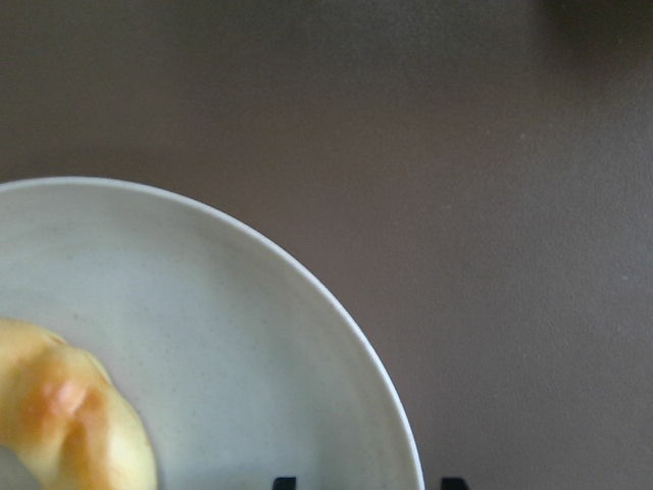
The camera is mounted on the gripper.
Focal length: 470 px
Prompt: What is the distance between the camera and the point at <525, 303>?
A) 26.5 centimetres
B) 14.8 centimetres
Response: B

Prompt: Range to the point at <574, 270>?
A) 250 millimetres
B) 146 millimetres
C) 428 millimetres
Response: B

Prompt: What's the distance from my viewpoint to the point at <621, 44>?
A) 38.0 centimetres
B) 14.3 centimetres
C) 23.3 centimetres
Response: B

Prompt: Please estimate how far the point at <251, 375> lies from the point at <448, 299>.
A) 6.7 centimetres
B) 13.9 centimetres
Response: A

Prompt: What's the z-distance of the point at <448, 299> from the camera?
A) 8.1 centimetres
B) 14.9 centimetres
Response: B

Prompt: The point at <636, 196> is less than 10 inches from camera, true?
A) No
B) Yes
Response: B

